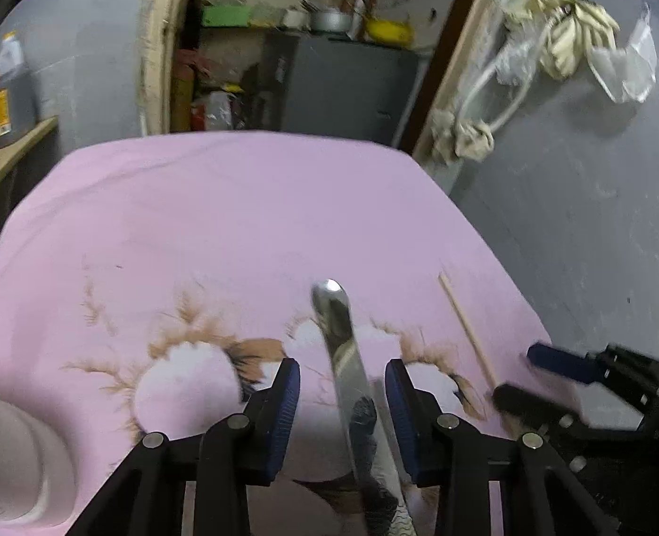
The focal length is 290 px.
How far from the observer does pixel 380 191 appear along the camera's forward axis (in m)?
0.27

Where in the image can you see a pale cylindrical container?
(12, 458)

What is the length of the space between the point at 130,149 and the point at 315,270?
0.24 meters

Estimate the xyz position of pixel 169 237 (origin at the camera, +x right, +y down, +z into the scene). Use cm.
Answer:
(-10.3, -2.2, 16.6)

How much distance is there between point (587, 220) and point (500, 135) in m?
0.33

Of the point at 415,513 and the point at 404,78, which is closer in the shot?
the point at 415,513

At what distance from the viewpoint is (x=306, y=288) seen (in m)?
0.17

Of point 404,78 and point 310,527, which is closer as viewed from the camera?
point 310,527

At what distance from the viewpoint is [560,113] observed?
0.44 m

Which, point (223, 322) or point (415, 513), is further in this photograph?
point (223, 322)

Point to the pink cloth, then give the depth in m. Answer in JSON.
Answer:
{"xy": [234, 218], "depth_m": 0.193}

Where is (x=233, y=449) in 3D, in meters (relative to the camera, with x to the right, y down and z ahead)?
(-0.025, 0.046, 0.061)

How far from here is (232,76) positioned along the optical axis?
4.429 ft

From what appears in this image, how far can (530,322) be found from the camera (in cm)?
19.9

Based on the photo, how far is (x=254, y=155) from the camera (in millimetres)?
261

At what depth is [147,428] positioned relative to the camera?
9.1 centimetres

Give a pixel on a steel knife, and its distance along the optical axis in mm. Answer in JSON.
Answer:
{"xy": [360, 416], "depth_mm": 119}

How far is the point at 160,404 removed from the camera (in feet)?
0.33

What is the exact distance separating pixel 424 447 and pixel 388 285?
12.6 centimetres

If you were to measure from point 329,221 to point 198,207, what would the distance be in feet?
0.32
